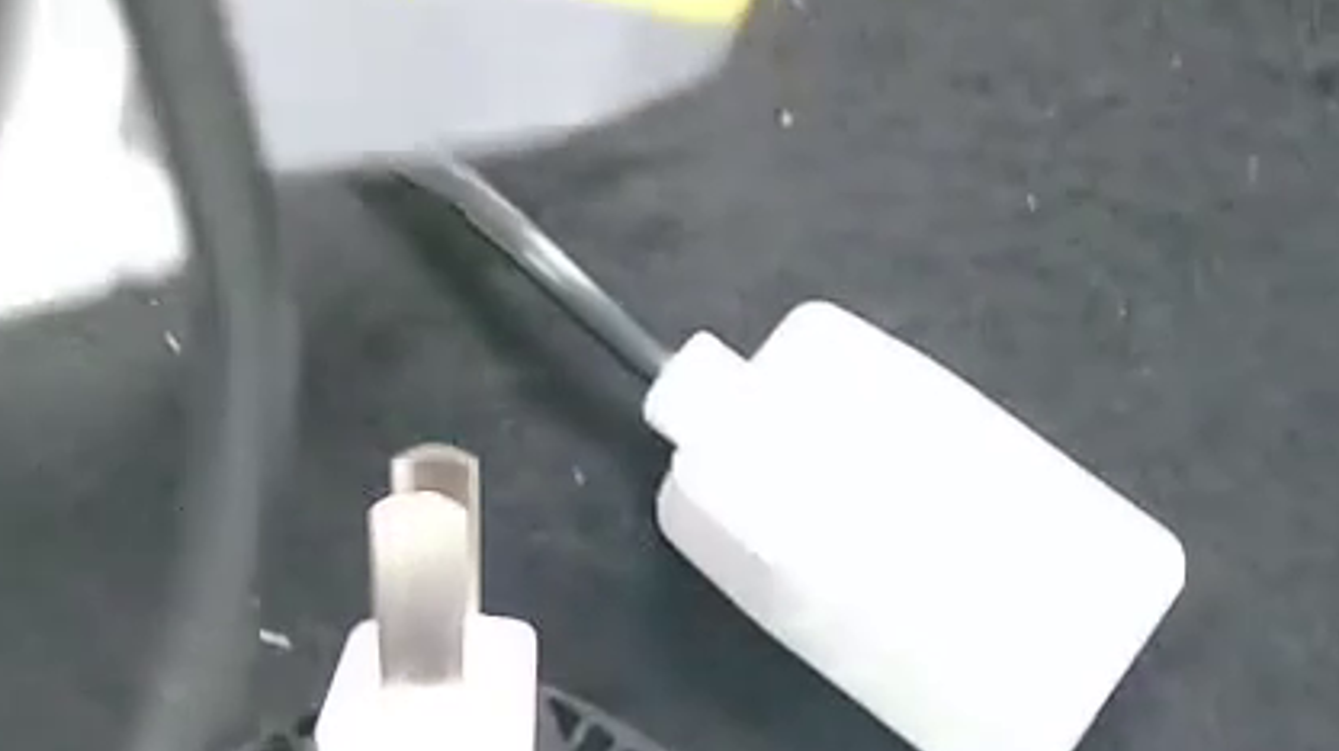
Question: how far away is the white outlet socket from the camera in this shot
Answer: Around 14.4 cm.

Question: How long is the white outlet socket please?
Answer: Around 5.6 cm.

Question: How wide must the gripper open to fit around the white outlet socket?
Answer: Around 3.3 cm.

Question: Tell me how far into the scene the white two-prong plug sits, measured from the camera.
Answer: Around 10.8 cm.

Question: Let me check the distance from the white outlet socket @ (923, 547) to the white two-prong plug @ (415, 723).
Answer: Around 6.1 cm.

